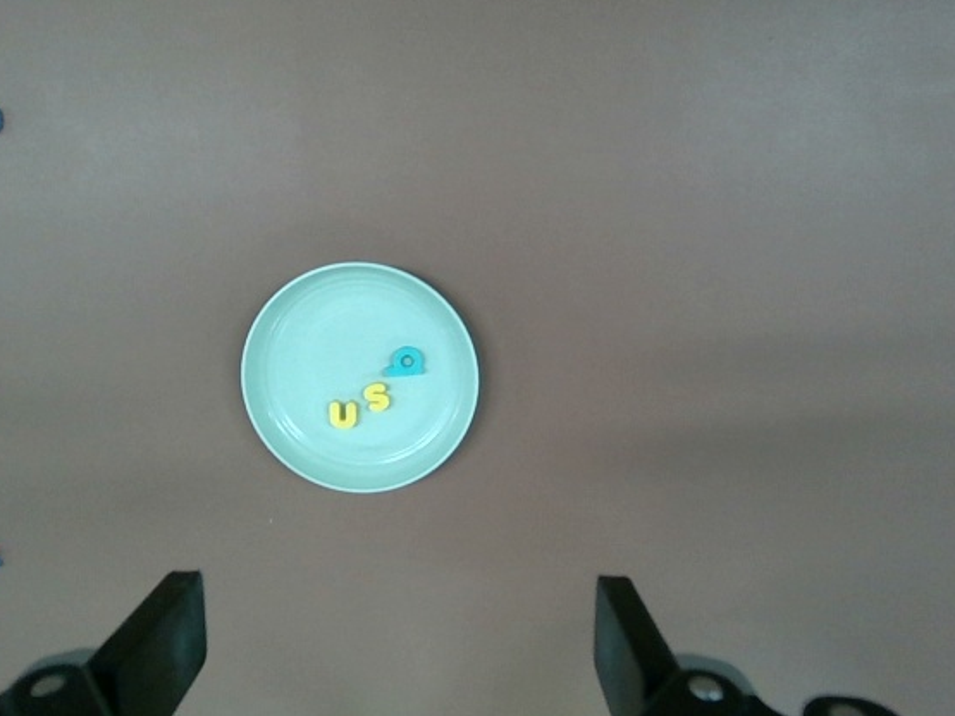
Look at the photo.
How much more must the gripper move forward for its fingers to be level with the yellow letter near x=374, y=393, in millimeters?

410

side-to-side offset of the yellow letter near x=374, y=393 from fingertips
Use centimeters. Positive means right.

-5.1

